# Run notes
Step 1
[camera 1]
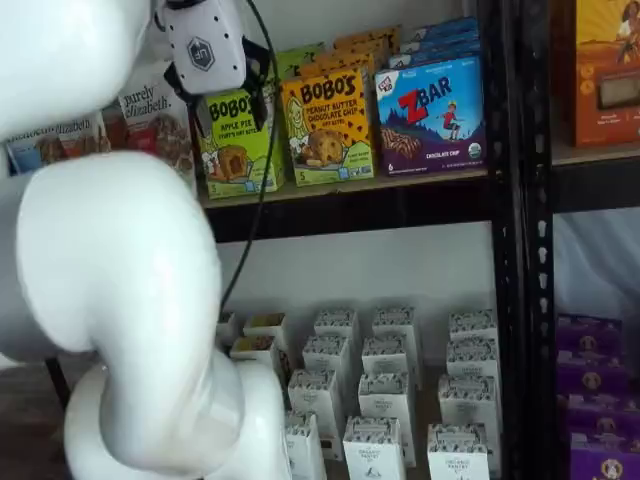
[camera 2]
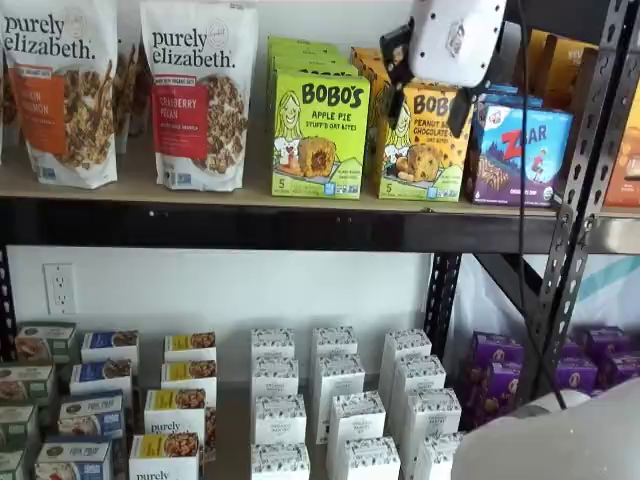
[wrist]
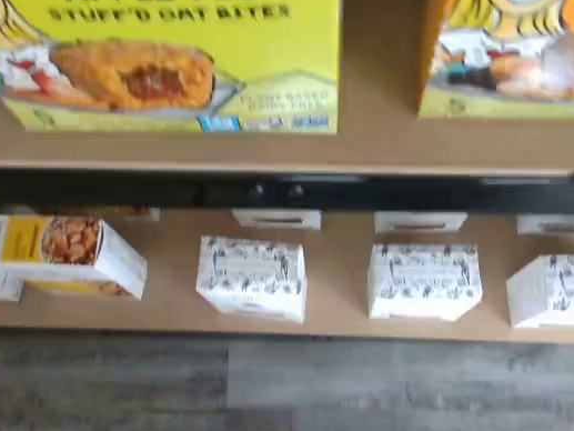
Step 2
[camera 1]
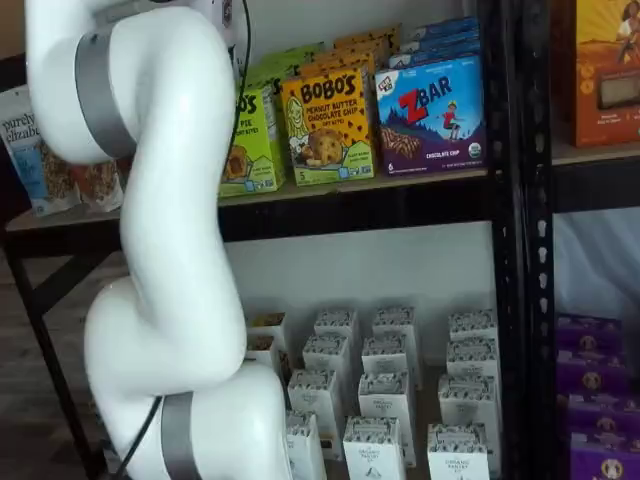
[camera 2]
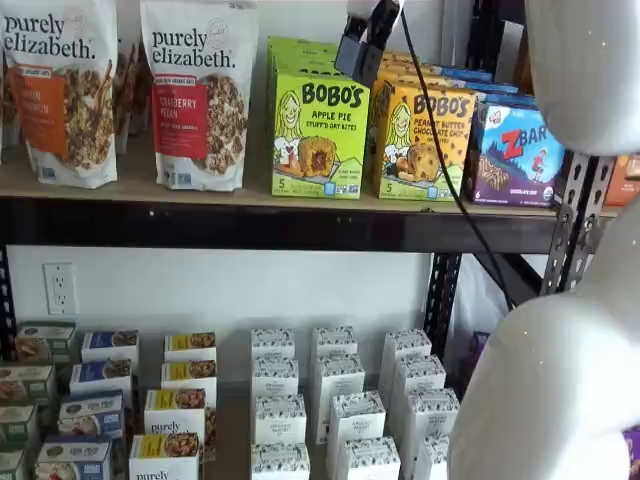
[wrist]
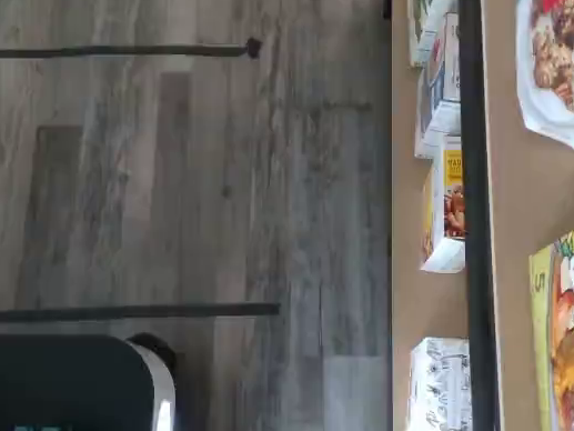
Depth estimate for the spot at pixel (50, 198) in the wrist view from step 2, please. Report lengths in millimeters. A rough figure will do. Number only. 1121
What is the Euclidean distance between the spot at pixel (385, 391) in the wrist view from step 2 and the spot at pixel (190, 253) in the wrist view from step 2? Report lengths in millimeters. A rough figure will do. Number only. 372
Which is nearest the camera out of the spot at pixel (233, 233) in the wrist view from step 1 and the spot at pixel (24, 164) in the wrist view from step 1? spot at pixel (24, 164) in the wrist view from step 1
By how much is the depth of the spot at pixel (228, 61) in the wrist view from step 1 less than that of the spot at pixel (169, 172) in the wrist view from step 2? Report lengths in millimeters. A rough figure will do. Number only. 848
